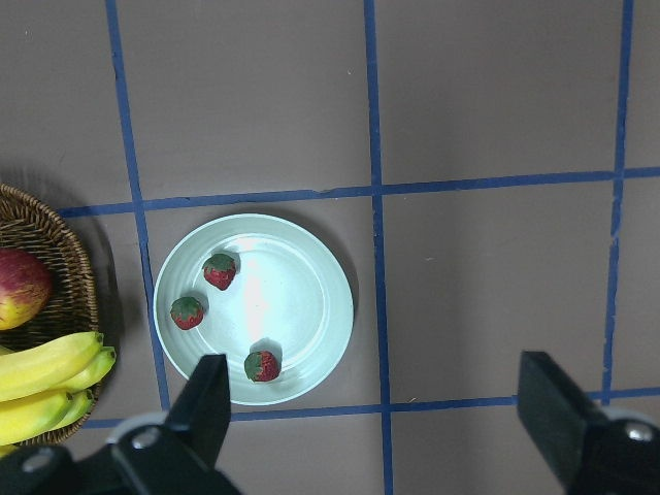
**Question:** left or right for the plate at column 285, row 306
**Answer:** Left.

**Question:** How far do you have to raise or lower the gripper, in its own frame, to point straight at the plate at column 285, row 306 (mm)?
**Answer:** 93 mm down.

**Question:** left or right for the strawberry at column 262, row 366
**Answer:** Left.

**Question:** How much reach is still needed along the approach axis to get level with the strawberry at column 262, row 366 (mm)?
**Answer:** 302 mm.

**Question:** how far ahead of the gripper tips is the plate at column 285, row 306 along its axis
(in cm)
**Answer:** 32.4 cm.

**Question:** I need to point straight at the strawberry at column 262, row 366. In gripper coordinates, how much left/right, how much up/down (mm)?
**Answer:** 95 mm to the left, then 149 mm down.

